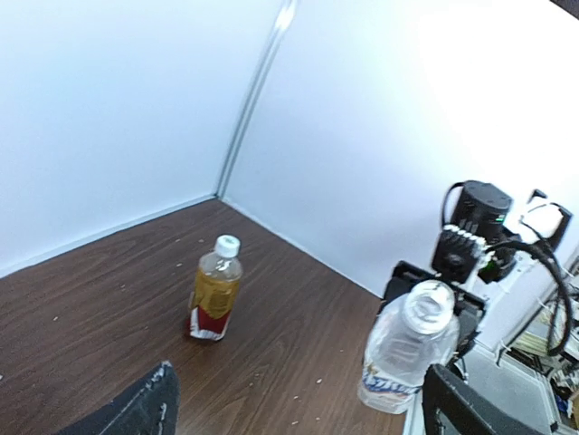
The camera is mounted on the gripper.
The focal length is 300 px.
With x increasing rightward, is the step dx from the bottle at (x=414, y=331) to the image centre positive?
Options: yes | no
no
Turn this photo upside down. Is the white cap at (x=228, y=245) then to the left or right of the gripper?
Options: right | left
right
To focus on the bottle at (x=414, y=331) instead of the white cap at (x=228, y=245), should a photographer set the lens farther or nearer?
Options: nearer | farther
nearer
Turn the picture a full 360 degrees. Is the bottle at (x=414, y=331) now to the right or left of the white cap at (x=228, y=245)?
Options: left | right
right
